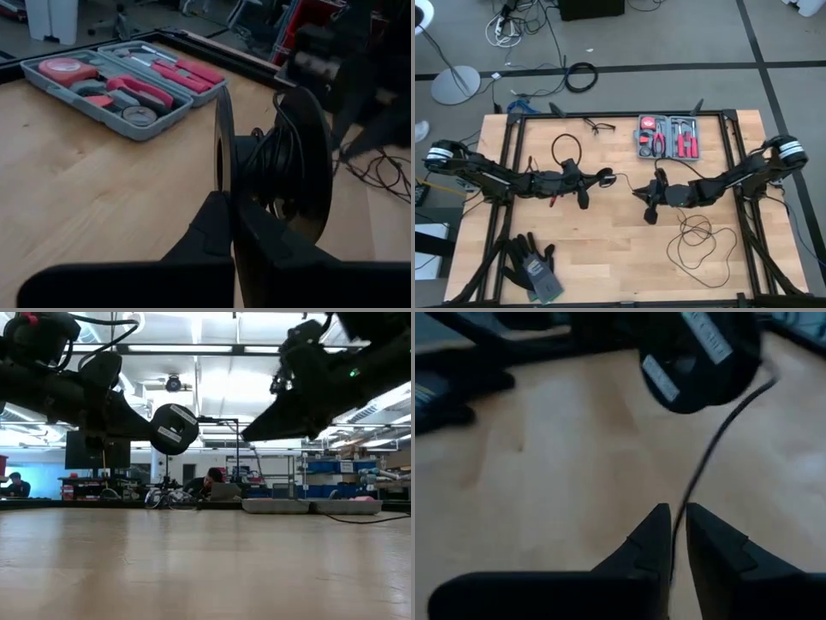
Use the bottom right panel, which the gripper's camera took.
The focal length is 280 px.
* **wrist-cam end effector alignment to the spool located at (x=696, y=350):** Right 1.2 cm, up 6.2 cm
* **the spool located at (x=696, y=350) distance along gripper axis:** 6.1 cm
